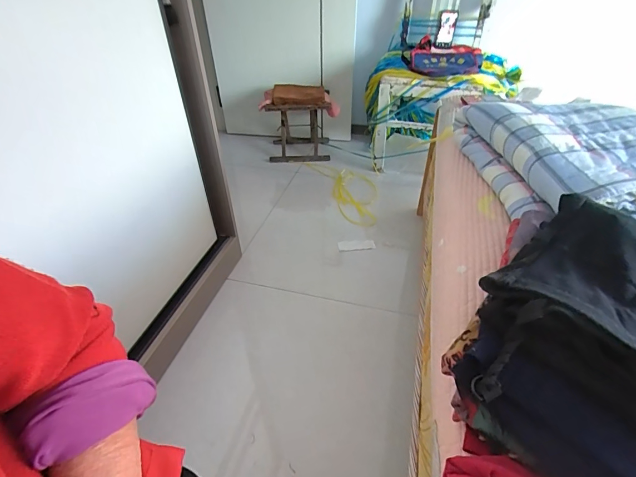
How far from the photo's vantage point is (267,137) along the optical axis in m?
2.03

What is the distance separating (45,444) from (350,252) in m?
1.20

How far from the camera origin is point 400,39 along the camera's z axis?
1848 millimetres

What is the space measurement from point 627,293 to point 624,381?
10.4cm

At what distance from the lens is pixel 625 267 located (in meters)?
0.36

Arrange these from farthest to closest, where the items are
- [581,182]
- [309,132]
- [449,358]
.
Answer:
[309,132], [581,182], [449,358]

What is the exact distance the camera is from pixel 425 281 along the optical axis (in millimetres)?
779

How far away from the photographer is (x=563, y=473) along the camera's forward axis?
0.29 m

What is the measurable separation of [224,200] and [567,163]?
0.96 meters

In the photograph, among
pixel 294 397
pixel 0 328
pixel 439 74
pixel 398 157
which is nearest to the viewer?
pixel 0 328

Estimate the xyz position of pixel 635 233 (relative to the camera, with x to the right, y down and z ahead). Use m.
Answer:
(0.346, -0.005, 0.384)

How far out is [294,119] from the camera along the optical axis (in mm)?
1825

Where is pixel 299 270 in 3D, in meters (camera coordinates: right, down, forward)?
(-0.065, 0.115, 1.271)

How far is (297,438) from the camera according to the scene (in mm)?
834

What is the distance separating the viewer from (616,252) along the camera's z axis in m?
0.37

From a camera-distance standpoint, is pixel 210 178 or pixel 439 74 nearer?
pixel 210 178

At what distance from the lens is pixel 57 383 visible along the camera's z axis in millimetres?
231

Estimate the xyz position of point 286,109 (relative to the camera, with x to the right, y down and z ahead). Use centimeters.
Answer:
(-15.1, -62.3, 170.1)

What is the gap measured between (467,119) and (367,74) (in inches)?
52.95

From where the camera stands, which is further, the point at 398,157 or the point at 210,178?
the point at 398,157

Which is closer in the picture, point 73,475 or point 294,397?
point 73,475

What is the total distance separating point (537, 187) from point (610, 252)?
23.9cm

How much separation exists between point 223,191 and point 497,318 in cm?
100.2
